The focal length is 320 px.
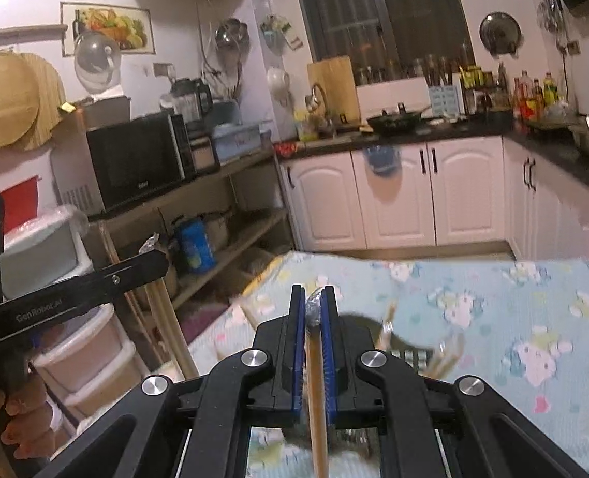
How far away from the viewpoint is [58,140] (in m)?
0.859

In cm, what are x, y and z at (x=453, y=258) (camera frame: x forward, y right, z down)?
(164.3, 89.7, 12.1)

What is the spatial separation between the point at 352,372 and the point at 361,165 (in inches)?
64.74

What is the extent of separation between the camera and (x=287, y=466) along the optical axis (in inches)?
12.12

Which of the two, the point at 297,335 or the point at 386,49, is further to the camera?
the point at 386,49

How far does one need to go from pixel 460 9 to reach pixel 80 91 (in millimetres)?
2265

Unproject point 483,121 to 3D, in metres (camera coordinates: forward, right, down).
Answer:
(1.455, 1.049, -0.641)

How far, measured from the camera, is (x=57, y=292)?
115mm

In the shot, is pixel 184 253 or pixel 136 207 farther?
pixel 184 253

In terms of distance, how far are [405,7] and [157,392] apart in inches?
95.84

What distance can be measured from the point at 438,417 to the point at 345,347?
0.112 feet

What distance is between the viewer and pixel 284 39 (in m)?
1.971

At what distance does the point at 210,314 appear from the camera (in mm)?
1168

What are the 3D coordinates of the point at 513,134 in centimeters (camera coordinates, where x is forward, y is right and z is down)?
(109.3, 95.5, -44.3)

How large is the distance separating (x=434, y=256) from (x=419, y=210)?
29.9 centimetres

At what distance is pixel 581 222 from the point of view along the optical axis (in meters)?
0.566

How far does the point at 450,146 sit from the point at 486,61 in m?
0.812

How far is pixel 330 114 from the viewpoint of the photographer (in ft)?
6.509

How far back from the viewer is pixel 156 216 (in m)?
1.448

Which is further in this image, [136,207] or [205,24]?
[205,24]

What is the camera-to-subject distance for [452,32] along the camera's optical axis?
1.598 metres

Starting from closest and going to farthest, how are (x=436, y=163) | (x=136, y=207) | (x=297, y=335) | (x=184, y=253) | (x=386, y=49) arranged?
(x=297, y=335), (x=136, y=207), (x=184, y=253), (x=436, y=163), (x=386, y=49)

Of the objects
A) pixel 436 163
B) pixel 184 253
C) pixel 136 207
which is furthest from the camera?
pixel 436 163
